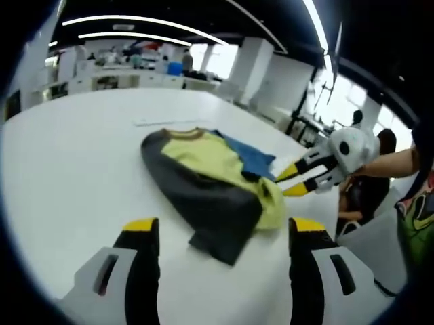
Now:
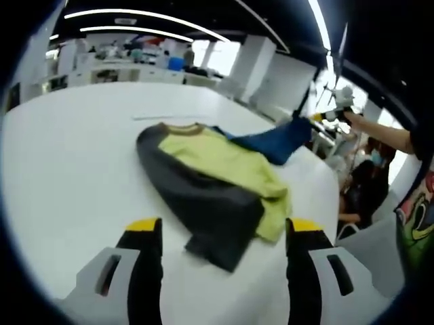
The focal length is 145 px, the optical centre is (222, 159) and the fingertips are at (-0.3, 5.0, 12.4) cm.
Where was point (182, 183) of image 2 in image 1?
[185, 184]
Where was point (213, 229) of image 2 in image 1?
[215, 227]
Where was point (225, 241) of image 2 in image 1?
[226, 237]
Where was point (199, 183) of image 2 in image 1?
[201, 185]
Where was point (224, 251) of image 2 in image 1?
[225, 246]
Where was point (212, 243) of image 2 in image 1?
[214, 239]
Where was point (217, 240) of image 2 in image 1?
[219, 236]
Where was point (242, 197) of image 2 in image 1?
[241, 196]
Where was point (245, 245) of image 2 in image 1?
[245, 240]
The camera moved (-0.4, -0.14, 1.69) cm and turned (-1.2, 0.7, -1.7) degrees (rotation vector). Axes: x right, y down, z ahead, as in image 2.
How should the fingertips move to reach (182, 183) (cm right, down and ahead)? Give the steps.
In image 1: (185, 184)
Lens distortion: small
With the camera's turn undone = (185, 184) rotated by (1.2, -0.7, 1.7) degrees = (183, 180)
Disparity in y = 180 - 183 = -3 px, too small to triangulate
Estimated depth ~ 19.9 cm
Right of the camera ~ -5.7 cm
Down from the camera ~ 3.4 cm
Offset = (right, down, depth) - fingertips = (-5.7, 3.4, 19.9) - (-0.3, 5.0, 12.4) = (-5.4, -1.6, 7.5) cm
Is that point where the fingertips would close? no
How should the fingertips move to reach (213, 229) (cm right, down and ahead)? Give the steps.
In image 1: (215, 227)
Lens distortion: small
With the camera's turn undone = (215, 227) rotated by (1.2, -0.7, 1.7) degrees = (211, 223)
Disparity in y = 223 - 229 = -6 px, too small to triangulate
Estimated depth ~ 16.2 cm
Right of the camera ~ -1.1 cm
Down from the camera ~ 8.7 cm
Offset = (right, down, depth) - fingertips = (-1.1, 8.7, 16.2) - (-0.3, 5.0, 12.4) = (-0.8, 3.7, 3.8) cm
Is that point where the fingertips would close? no
